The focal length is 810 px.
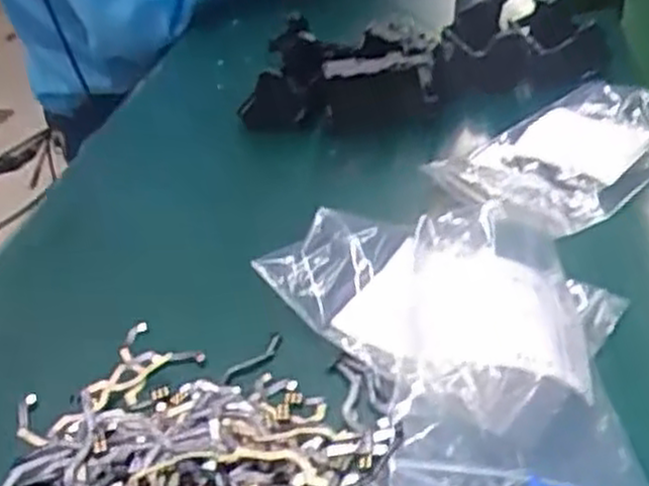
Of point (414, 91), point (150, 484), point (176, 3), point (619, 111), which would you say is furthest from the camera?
point (176, 3)

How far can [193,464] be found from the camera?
0.993 ft

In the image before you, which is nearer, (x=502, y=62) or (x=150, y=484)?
(x=150, y=484)

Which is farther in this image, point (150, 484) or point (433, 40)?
point (433, 40)

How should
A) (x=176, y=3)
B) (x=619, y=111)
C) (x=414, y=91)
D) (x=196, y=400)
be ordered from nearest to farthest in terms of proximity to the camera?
(x=196, y=400), (x=619, y=111), (x=414, y=91), (x=176, y=3)

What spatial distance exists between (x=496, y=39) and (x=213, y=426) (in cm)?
35.1

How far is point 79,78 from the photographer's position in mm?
844

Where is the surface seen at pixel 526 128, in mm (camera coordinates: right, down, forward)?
(123, -70, 490)

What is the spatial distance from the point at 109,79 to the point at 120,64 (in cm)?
3.6

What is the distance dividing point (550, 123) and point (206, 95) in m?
0.288

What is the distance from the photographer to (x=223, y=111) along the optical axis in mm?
621

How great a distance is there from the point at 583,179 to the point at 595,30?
0.139 meters

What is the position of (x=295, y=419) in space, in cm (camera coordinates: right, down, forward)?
(-1.2, 7.1, 32.4)

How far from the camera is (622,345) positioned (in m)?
0.344

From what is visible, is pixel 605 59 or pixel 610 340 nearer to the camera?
pixel 610 340

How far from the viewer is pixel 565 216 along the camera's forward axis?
0.434 meters

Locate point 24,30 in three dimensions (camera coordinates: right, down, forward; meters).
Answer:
(-0.314, -0.223, 0.853)

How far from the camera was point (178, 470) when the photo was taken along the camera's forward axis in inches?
11.91

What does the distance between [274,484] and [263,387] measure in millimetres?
56

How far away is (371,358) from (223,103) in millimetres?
332

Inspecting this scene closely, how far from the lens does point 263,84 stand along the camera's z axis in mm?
557

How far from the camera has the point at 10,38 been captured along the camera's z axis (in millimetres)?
2448

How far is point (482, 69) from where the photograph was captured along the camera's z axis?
0.564 metres
